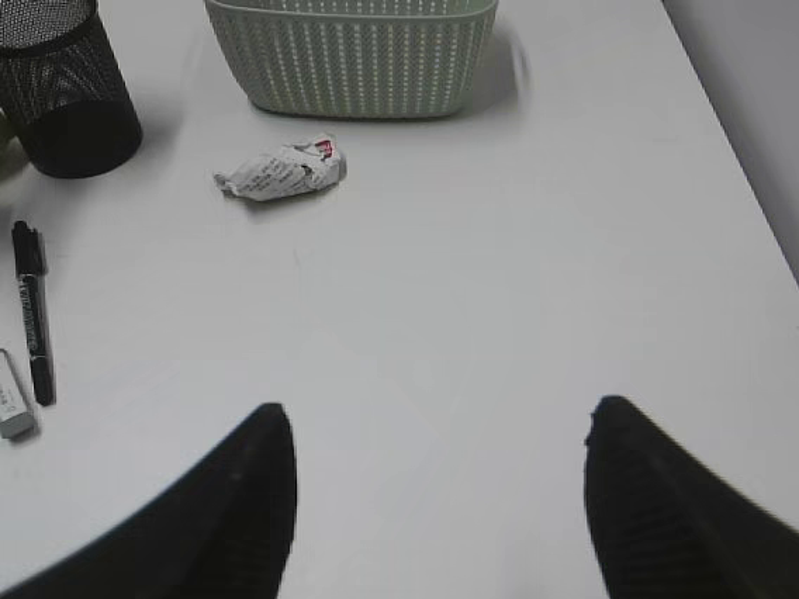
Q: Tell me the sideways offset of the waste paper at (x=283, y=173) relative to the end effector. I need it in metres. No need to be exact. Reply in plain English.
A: Maybe 0.10 m left.
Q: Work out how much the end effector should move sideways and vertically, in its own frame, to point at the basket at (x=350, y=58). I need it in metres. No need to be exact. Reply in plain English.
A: It's 0.06 m left and 0.04 m up.
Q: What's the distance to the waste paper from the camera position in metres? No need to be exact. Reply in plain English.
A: It's 0.45 m away.
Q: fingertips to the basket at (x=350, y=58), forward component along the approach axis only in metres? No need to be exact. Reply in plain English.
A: I'd say 0.40 m.
